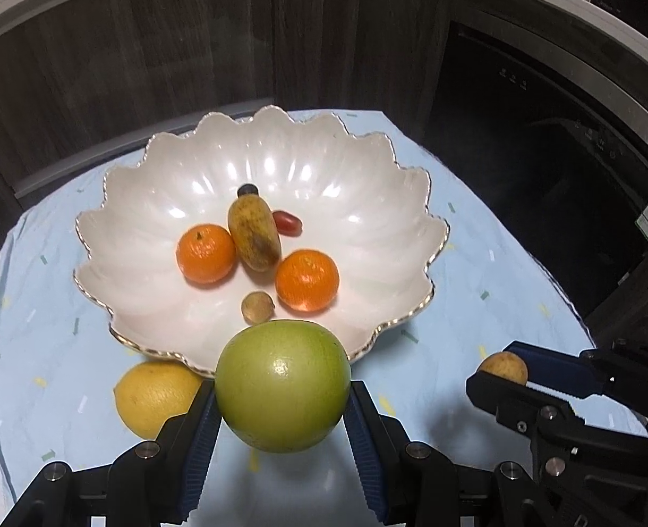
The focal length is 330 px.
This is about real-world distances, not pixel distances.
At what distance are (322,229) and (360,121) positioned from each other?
226mm

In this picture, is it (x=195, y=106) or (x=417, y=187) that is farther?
(x=195, y=106)

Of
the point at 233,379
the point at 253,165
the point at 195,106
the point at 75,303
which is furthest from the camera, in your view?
the point at 195,106

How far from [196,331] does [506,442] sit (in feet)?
0.815

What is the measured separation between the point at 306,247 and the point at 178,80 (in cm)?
45.8

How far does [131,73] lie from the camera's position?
0.431 meters

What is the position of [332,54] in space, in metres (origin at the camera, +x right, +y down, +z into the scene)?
(0.031, -0.439, 0.584)

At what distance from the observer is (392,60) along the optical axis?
0.642m

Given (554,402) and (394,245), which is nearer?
(554,402)

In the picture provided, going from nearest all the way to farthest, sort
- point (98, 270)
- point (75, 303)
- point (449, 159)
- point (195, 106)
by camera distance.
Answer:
point (98, 270) < point (75, 303) < point (195, 106) < point (449, 159)

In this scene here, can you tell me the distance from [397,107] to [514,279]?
626 mm

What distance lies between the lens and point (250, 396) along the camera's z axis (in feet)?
0.284

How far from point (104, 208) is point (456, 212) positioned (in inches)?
13.49

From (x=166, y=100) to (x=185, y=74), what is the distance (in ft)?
0.205

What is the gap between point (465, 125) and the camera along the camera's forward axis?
0.677 m

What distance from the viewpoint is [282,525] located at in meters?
0.148

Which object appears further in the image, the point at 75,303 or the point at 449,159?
the point at 449,159

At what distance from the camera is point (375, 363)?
0.740ft

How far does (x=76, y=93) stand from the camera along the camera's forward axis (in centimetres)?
39.4

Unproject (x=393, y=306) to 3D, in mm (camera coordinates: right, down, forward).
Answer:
(46, 27, 211)

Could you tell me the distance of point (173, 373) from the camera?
0.523 feet

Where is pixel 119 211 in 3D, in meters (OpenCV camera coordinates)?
(-0.174, -0.051, 0.241)

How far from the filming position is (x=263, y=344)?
9.4cm
